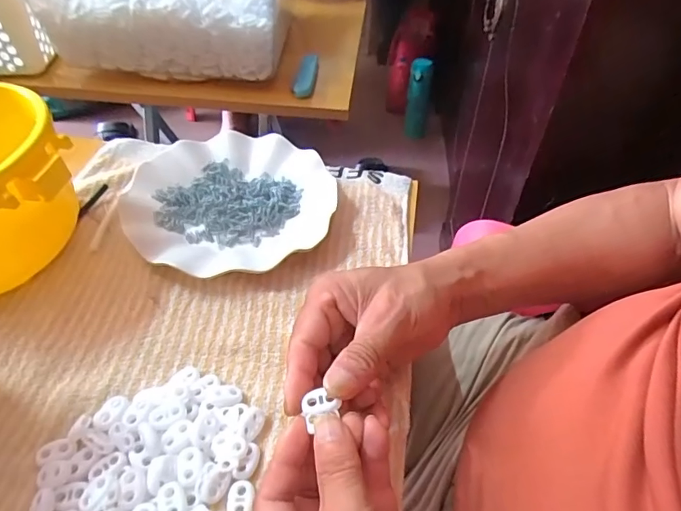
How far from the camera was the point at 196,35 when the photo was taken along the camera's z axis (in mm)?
559

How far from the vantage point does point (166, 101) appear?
2.009 feet

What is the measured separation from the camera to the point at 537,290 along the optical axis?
0.340 meters

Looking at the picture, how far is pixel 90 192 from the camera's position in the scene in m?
0.459

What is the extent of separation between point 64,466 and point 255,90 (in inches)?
18.20

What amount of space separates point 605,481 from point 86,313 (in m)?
0.364

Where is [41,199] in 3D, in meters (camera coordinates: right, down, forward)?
(-0.205, -0.038, 0.340)

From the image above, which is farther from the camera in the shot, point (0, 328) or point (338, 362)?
point (0, 328)

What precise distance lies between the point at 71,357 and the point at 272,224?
0.186 metres

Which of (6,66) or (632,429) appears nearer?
(632,429)

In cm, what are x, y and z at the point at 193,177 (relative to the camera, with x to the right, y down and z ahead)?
(-14.2, -7.5, 47.4)

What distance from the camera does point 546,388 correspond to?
0.896 feet

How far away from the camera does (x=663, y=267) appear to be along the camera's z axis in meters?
0.356

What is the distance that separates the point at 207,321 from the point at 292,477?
0.158 m

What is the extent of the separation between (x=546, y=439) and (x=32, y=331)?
35.8cm

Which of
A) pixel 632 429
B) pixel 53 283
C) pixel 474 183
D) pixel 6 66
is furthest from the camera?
pixel 474 183

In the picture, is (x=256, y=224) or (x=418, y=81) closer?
(x=256, y=224)

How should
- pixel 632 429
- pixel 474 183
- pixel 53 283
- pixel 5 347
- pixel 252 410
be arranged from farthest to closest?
pixel 474 183 → pixel 53 283 → pixel 5 347 → pixel 252 410 → pixel 632 429

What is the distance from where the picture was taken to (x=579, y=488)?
8.49 inches

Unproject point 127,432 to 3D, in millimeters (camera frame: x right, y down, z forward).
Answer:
(-131, 110, 295)

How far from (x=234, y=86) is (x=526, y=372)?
18.91 inches

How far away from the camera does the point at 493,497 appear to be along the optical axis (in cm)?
25.4

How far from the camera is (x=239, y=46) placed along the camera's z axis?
1.856 feet
